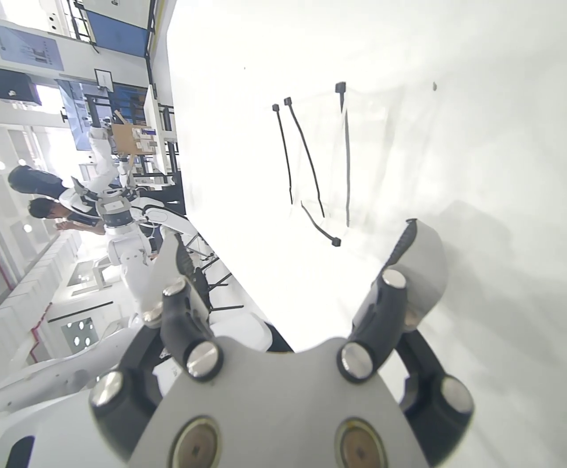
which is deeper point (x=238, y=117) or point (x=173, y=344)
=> point (x=238, y=117)
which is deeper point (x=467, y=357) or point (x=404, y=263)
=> point (x=467, y=357)
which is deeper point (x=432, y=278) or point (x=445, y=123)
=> point (x=445, y=123)
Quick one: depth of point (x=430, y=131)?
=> approx. 10.7 cm
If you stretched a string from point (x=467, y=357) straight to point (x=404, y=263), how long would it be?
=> approx. 7.6 cm
